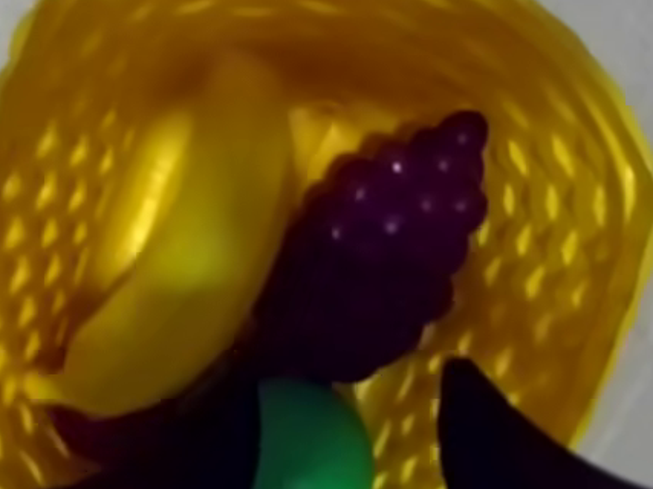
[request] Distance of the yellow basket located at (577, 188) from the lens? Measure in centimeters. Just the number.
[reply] 18.7
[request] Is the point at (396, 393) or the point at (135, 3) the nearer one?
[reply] point at (135, 3)
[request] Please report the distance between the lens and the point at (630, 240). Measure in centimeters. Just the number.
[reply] 16.9
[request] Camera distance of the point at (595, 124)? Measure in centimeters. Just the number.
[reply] 16.3
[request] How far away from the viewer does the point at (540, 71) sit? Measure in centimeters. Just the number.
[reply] 16.4
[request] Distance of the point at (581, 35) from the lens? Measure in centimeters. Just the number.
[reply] 25.2
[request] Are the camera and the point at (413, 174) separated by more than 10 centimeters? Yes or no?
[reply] Yes.
